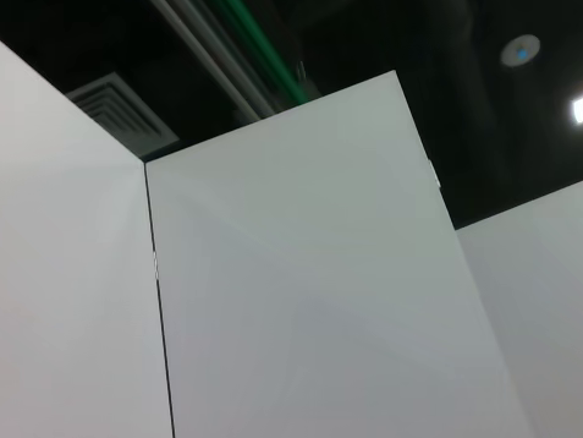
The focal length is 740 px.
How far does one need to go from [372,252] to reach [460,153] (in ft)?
10.202

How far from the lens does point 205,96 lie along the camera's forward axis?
3051 mm

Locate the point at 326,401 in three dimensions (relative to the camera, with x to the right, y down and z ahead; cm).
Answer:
(4.0, 20.9, 85.7)

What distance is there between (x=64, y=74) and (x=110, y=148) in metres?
1.963

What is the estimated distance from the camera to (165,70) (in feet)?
9.532

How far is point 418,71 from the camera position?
10.932 feet

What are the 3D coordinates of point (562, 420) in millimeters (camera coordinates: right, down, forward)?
(501, 372, 1399)

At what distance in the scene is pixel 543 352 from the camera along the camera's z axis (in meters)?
1.462

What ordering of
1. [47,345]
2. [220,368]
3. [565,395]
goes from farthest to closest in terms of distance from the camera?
1. [565,395]
2. [220,368]
3. [47,345]

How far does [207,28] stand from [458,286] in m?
1.945

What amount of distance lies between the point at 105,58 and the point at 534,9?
1.814 metres

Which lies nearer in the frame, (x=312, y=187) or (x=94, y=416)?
(x=94, y=416)

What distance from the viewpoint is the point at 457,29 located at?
10.270ft

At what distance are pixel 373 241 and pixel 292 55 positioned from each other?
2.292 m

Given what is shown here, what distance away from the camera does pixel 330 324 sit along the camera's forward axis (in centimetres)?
89.8

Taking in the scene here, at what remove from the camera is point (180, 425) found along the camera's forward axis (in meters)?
0.896

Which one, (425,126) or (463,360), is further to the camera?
(425,126)

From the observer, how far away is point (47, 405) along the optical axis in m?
0.703

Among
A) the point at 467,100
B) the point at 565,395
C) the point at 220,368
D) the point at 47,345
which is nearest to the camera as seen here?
the point at 47,345

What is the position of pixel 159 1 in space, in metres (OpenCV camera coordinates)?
(-0.433, -0.714, 2.440)

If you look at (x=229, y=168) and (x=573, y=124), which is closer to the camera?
(x=229, y=168)

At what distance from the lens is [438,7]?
9.845ft

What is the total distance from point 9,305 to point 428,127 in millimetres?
3182
